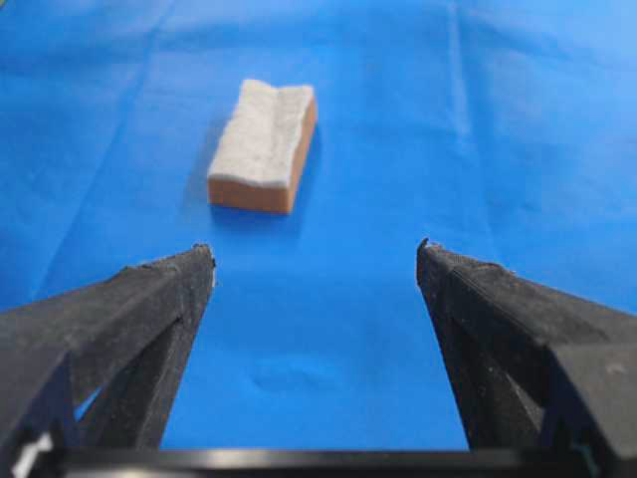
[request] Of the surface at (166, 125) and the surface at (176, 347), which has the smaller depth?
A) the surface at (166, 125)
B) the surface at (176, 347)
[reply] B
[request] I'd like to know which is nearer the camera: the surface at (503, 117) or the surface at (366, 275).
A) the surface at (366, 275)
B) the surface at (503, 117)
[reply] A
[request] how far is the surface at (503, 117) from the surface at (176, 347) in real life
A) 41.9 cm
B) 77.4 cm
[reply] A
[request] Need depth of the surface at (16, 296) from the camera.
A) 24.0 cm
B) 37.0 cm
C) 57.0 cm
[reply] B
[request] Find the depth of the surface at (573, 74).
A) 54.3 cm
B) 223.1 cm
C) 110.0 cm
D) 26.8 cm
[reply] A
